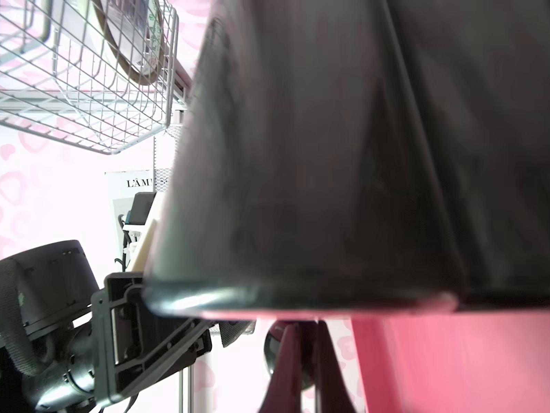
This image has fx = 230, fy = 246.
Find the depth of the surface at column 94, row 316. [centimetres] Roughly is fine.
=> 15 centimetres
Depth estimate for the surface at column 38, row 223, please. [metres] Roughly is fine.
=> 0.57 metres
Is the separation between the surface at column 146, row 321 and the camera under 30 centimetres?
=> yes
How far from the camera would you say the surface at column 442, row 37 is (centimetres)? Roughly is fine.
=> 7 centimetres
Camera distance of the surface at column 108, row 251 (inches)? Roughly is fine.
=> 22 inches
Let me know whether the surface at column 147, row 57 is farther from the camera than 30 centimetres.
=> no
